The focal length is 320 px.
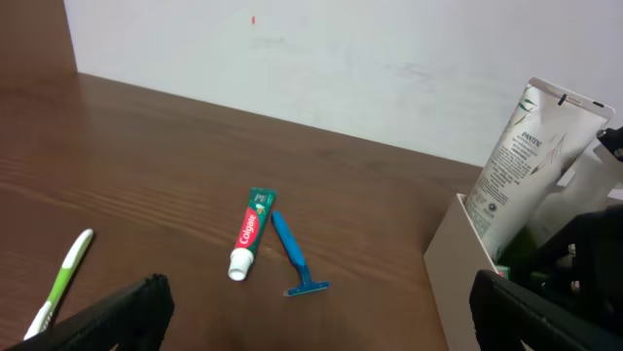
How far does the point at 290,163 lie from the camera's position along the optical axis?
487 mm

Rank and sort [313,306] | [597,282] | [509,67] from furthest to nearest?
[509,67], [313,306], [597,282]

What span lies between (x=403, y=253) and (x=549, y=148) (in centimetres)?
18.5

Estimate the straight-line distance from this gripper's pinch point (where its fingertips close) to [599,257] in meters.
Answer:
0.17

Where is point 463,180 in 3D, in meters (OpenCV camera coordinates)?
(0.260, 0.007, 0.549)

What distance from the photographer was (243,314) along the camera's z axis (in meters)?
0.27

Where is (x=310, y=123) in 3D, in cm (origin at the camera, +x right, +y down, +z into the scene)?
(-0.9, -10.4, 61.8)

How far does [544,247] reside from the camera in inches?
8.16

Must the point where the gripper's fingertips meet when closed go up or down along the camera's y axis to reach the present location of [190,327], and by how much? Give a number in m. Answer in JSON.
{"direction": "down", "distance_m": 0.085}

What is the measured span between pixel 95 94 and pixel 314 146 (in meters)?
0.41

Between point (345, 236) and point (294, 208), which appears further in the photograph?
point (294, 208)

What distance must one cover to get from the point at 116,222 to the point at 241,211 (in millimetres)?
129

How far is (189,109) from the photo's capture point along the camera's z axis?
581mm

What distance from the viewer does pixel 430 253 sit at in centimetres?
34.5

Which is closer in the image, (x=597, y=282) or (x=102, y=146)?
(x=597, y=282)

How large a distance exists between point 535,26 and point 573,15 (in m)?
0.05

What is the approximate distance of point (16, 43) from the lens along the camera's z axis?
525 millimetres

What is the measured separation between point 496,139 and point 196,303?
56.7cm

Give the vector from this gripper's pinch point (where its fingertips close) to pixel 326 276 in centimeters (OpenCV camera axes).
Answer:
(1.3, 6.6, 22.0)

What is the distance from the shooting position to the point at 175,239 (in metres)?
0.32

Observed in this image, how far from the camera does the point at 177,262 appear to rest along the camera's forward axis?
11.65 inches

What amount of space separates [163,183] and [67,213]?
0.10 meters

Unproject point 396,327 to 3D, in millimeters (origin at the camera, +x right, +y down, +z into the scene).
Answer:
(74, 135, 282)

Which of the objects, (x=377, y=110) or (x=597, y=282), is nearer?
(x=597, y=282)

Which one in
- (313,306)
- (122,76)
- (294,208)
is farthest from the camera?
(122,76)

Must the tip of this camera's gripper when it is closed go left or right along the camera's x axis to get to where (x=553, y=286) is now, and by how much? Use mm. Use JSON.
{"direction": "right", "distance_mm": 164}

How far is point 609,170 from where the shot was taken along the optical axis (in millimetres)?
237
